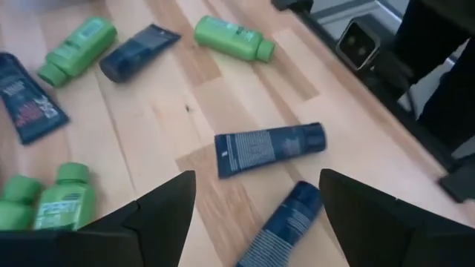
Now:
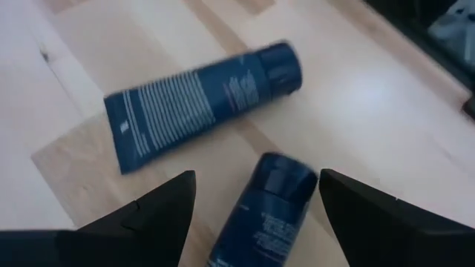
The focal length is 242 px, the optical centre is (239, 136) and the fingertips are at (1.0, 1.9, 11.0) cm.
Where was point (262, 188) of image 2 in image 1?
[295, 198]
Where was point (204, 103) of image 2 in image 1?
[271, 149]
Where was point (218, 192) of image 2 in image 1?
[269, 198]
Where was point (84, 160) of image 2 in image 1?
[200, 167]
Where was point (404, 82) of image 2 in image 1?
[398, 159]
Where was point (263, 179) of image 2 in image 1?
[296, 193]
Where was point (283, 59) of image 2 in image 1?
[316, 133]
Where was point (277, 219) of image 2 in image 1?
[301, 214]
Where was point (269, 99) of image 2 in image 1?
[305, 152]
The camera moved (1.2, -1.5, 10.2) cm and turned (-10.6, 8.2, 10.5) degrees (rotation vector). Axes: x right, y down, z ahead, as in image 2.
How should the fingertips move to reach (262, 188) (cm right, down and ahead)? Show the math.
Same point in image 1: (295, 198)
Lens distortion: small
Corrected for the turn = (295, 198) rotated by (10.6, -8.2, -10.5) degrees = (264, 144)
Shift in y = 144 - 188 = -44 px
Pixels from centre = 144 - 136 = 8 px
Depth = (focal length × move down - pixels from centre × move ahead) / shift = (242 × (-1.5) - 8 × 10.2) / (-44) = (-363 - 81.6) / (-44) = -444.6 / (-44) = 10.1 cm
Right of the camera = (x - centre x) × depth / focal length = (262 - 239) × 10.1 / 242 = 1.0 cm
Down from the camera = (y - centre y) × depth / focal length = (188 - 136) × 10.1 / 242 = 2.2 cm
Offset = (right, down, depth) - fingertips = (1.0, 2.2, 10.1) - (1.0, 1.9, 11.0) = (0.0, 0.3, -0.9) cm
Between the fingers? yes
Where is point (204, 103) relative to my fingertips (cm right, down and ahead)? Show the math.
Same point in image 1: (271, 149)
Lens distortion: small
Corrected for the turn = (271, 149) rotated by (10.6, -8.2, -10.5) degrees = (234, 101)
Shift in x = 234 - 204 = 30 px
Pixels from centre = 234 - 239 = -5 px
Depth = (focal length × move right - pixels from centre × move ahead) / shift = (242 × 1.2 - (-5) × 10.2) / 30 = (290.4 - (-51)) / 30 = 341.4 / 30 = 11.4 cm
Right of the camera = (x - centre x) × depth / focal length = (204 - 239) × 11.4 / 242 = -1.6 cm
Down from the camera = (y - centre y) × depth / focal length = (103 - 136) × 11.4 / 242 = -1.6 cm
Offset = (right, down, depth) - fingertips = (-1.6, -1.6, 11.4) - (1.0, 1.9, 11.0) = (-2.6, -3.5, 0.4) cm
Between the fingers? no
